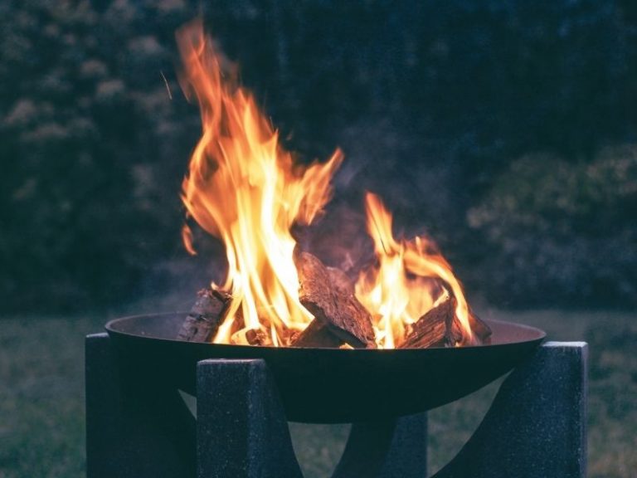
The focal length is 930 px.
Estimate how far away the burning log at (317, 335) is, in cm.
264.5
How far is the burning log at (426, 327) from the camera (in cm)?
275.8
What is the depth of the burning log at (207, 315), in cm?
283.0
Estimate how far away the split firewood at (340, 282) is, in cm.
319.7
